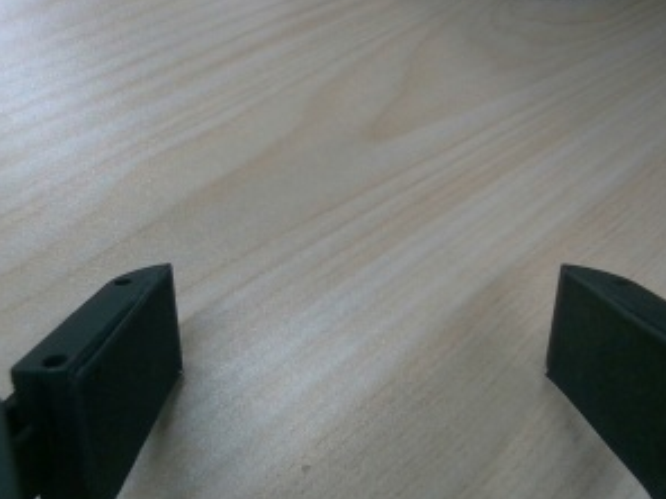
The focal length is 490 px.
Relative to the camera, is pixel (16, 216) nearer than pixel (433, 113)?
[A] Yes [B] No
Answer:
[A] Yes
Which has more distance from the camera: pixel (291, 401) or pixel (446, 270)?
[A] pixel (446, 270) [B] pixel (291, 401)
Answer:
[A] pixel (446, 270)
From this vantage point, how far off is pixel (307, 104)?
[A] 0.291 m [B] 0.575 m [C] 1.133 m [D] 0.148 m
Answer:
[D] 0.148 m
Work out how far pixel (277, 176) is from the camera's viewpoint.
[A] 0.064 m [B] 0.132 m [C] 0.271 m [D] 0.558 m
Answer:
[B] 0.132 m
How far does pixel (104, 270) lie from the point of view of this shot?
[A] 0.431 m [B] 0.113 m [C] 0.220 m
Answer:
[B] 0.113 m
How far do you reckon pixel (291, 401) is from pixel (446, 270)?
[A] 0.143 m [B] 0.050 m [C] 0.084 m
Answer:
[B] 0.050 m
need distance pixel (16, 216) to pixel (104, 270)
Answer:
0.028 m
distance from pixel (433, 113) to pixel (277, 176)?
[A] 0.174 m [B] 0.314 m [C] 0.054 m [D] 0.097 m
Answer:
[C] 0.054 m
